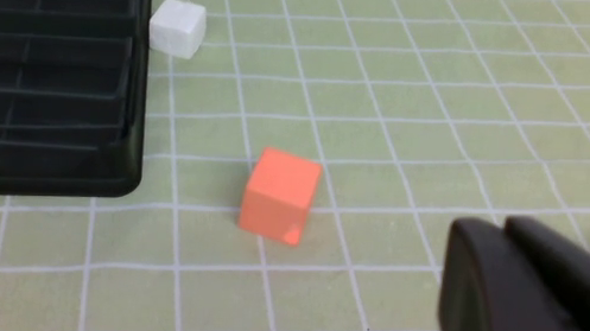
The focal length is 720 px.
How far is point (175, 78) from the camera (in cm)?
48.9
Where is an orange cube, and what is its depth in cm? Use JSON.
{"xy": [281, 195], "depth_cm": 38.6}
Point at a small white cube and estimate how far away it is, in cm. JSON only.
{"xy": [177, 27], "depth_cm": 50.2}
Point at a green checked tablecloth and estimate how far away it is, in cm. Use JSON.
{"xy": [405, 50], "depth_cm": 54.0}
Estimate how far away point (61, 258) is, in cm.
37.7
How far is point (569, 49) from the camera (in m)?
0.566
